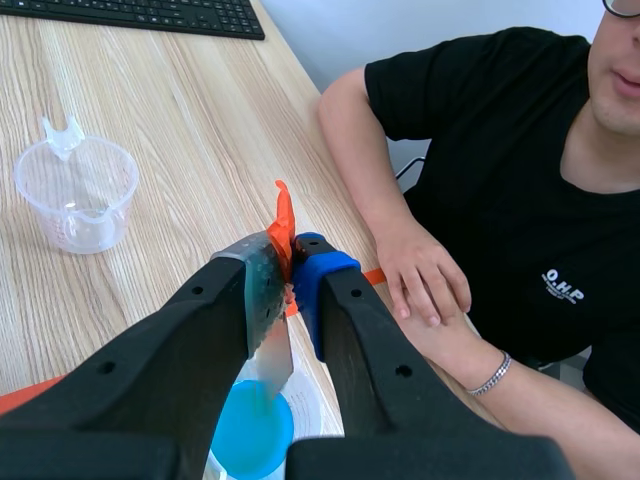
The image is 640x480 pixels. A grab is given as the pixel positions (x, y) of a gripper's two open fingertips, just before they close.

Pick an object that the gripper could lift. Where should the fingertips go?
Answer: [[22, 235], [64, 209]]

